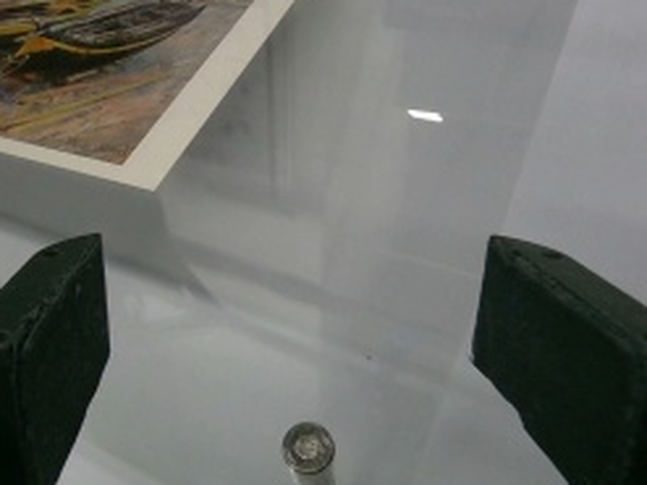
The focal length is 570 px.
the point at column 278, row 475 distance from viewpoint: 14.7 centimeters.
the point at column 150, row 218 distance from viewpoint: 18.8 centimeters.
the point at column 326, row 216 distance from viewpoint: 17.7 centimeters.
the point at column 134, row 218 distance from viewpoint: 18.9 centimeters.
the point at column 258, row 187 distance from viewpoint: 18.5 centimeters.
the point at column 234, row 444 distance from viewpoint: 15.2 centimeters.
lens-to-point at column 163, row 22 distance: 17.3 centimeters.
